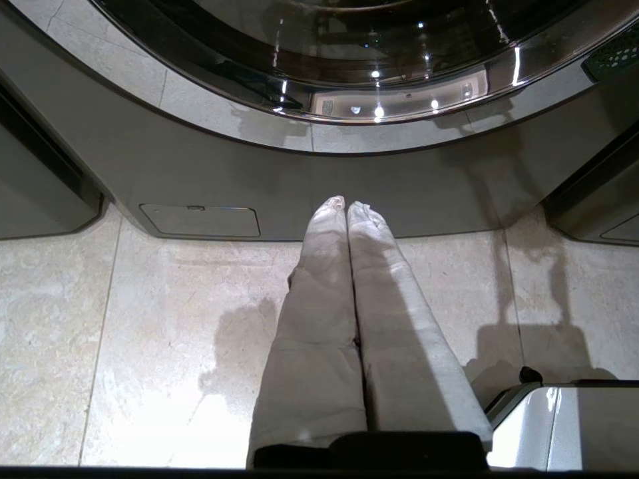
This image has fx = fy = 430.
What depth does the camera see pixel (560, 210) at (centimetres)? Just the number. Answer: 73.4
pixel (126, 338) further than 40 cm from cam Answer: Yes
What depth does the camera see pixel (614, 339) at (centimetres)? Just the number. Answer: 71.3
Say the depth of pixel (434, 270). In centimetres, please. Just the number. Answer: 74.4
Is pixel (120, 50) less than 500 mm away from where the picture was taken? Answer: Yes
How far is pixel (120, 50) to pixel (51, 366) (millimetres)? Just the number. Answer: 531
